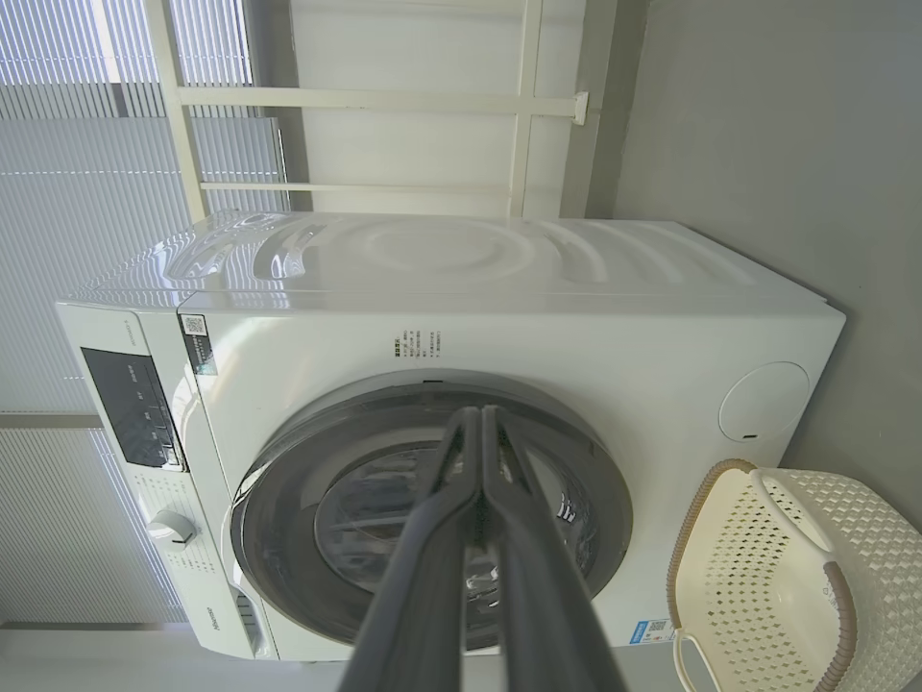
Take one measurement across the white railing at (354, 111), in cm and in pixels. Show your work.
True size ≈ 87.7 cm
Edges: (166, 111), (586, 111)
Size in pixels = 586 − 166 = 420 px
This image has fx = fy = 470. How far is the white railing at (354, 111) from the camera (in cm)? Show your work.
Depth = focal length × true size / size in pixels = 470 × 87.7 / 420 = 98.1 cm
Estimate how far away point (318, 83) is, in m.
1.027
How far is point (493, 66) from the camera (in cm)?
105.5
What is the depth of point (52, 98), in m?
0.938
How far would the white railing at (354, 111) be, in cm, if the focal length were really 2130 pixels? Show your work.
Depth = focal length × true size / size in pixels = 2130 × 87.7 / 420 = 444.8 cm
